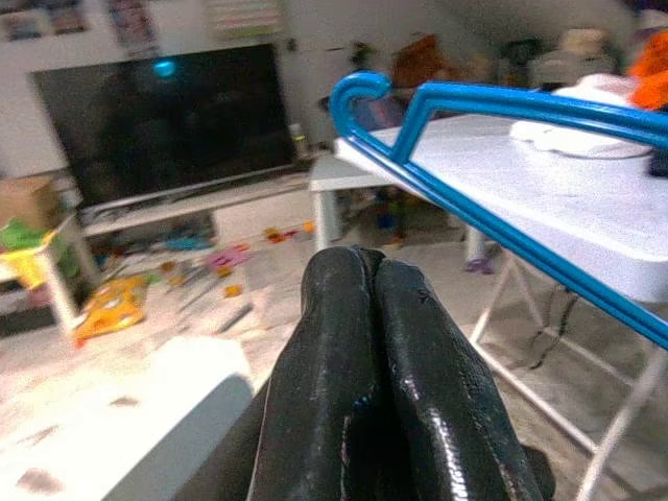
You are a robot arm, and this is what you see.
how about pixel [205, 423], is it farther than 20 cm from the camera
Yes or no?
Yes.
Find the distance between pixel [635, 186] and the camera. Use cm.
46.0 cm.
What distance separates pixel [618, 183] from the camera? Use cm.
47.5 cm.
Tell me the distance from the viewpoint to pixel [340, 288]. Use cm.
7.7 cm.
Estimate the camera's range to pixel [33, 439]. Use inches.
46.3 in.
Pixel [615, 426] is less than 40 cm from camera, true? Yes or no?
No.
